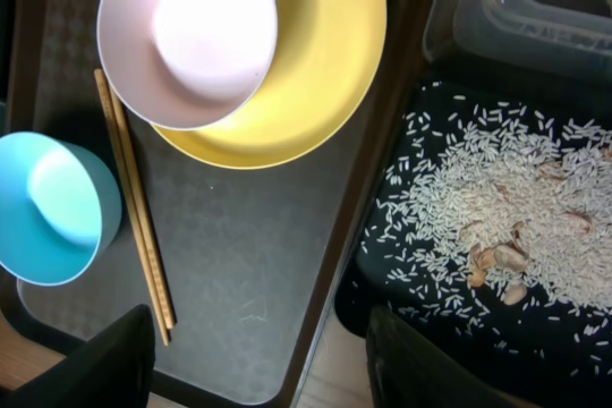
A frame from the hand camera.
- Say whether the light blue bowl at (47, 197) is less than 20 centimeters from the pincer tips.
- no
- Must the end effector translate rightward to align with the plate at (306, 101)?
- yes
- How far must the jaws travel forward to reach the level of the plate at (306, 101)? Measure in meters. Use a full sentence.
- The approach depth from the fingertips to the plate at (306, 101) is about 0.195 meters.
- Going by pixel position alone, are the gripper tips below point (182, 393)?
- No.
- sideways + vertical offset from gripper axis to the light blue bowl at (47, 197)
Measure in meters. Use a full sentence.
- The in-plane displacement from the gripper axis to the light blue bowl at (47, 197) amounts to 0.189 meters left and 0.061 meters down.
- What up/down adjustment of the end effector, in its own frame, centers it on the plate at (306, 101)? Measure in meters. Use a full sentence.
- The up/down offset of the plate at (306, 101) from the tool axis, in the end effector's frame, is 0.028 meters up.
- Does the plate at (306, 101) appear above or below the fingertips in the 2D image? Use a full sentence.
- In the 2D image, the plate at (306, 101) is above the fingertips.
